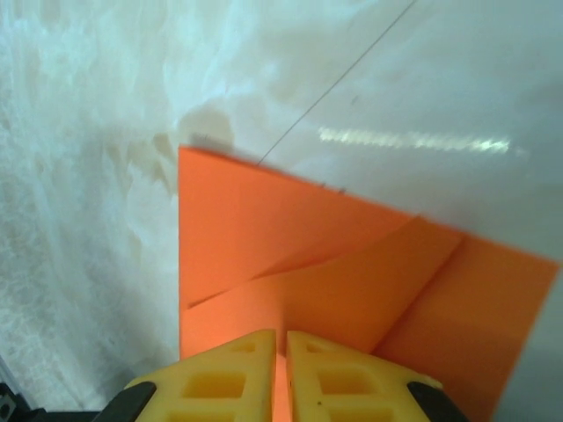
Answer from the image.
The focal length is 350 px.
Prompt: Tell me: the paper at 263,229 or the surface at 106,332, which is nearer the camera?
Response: paper at 263,229

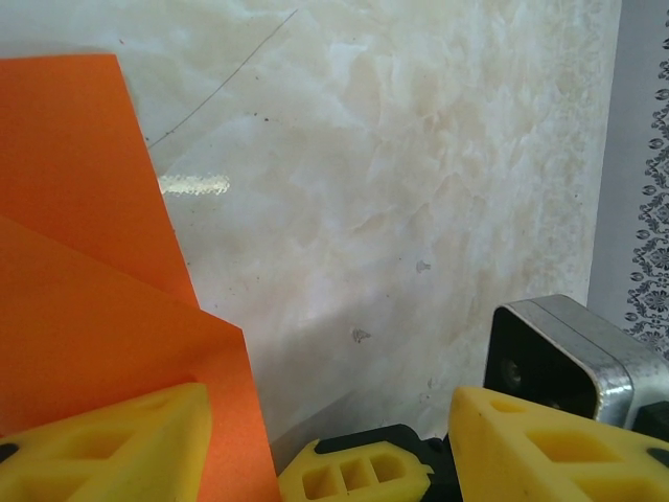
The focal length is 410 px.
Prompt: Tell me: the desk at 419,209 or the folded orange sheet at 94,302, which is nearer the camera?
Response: folded orange sheet

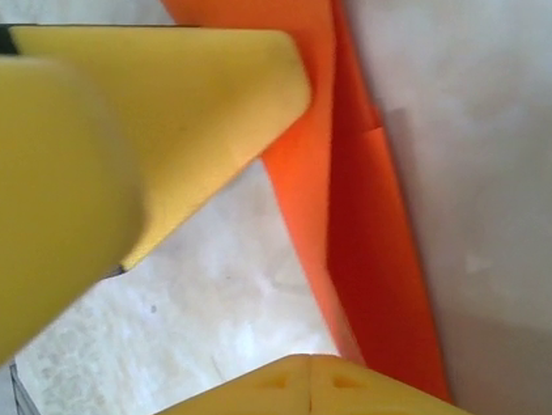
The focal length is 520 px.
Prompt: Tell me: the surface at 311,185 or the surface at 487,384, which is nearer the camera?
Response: surface at 487,384

